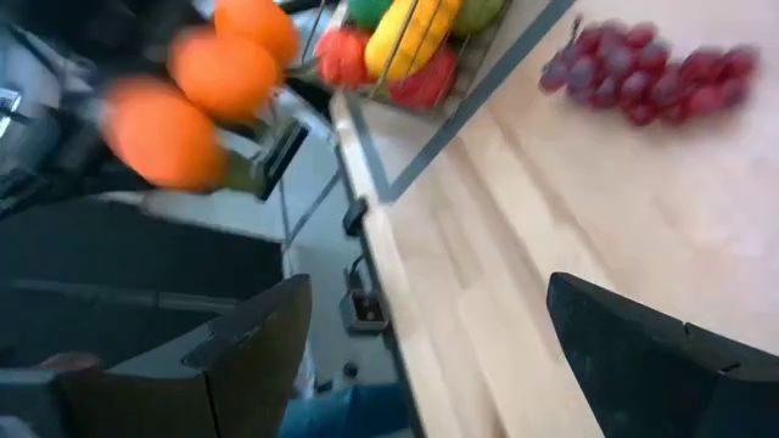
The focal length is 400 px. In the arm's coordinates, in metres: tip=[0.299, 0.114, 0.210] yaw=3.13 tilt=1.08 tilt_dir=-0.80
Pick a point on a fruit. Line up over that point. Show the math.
Fruit: at (223, 68)
Going straight down, the gripper lands at: (699, 321)
Gap right in the image ≈ -0.082 m
Gap up in the image ≈ 0.104 m
Image right, in the arm's axes = (cos(yaw), sin(yaw)) = (cos(3.13), sin(3.13)) = (-1.000, 0.012)
Image up, in the arm's axes = (-sin(yaw), cos(yaw)) = (-0.012, -1.000)
Move = gap right × image right + gap up × image up = -0.082 × (-1.000, 0.012) + 0.104 × (-0.012, -1.000) = (0.081, -0.105) m
Target = tip + move = (0.299, 0.114) + (0.081, -0.105) = (0.380, 0.009) m
Length of the move = √(0.081² + (-0.105)²) = 0.133 m
Lined up before the move (within 0.02 m)? 0.133 ≥ 0.02, so no
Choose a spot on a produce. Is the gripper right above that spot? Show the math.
Produce: at (612, 68)
Going straight down, the gripper lands at: (699, 321)
Gap right in the image ≈ -0.004 m
Gap up in the image ≈ 0.164 m
Image right, in the arm's axes = (cos(yaw), sin(yaw)) = (cos(3.13), sin(3.13)) = (-1.000, 0.012)
Image up, in the arm's axes = (-sin(yaw), cos(yaw)) = (-0.012, -1.000)
Move = gap right × image right + gap up × image up = -0.004 × (-1.000, 0.012) + 0.164 × (-0.012, -1.000) = (0.002, -0.164) m
Target = tip + move = (0.299, 0.114) + (0.002, -0.164) = (0.301, -0.050) m
Length of the move = √(0.002² + (-0.164)²) = 0.164 m
Lined up (within 0.02 m)? 0.164 ≥ 0.02, so no
